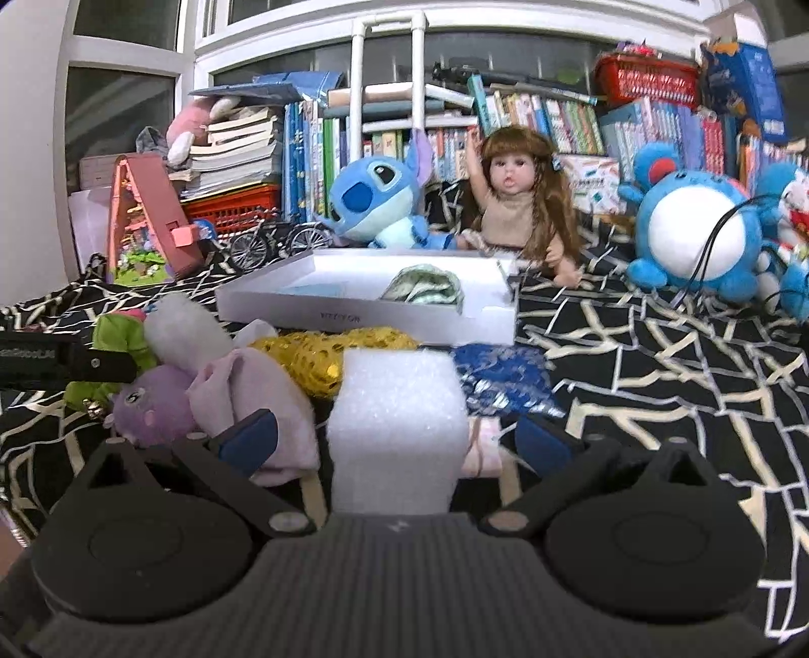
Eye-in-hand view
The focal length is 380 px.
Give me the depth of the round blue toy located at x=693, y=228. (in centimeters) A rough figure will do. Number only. 36
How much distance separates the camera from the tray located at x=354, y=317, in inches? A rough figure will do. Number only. 13
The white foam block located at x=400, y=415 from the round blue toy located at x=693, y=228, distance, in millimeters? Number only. 471
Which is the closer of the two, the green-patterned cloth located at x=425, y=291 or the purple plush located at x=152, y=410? purple plush
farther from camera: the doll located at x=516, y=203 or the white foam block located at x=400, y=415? doll
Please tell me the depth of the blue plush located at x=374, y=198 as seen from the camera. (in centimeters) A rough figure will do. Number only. 51
